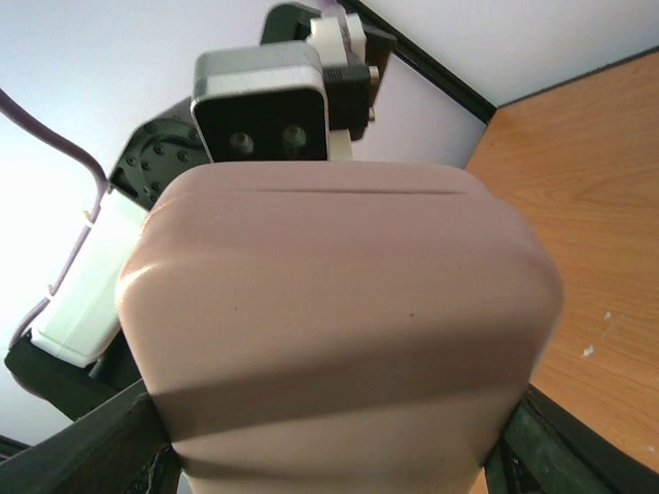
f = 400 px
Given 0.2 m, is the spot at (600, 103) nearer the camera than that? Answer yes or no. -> no
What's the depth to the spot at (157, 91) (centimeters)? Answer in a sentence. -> Relative to the camera, the spot at (157, 91) sits at a depth of 73.0 cm.
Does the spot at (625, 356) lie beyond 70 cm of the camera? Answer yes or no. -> no
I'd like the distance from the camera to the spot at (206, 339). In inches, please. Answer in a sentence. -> The camera sees the spot at (206, 339) at a depth of 2.5 in.
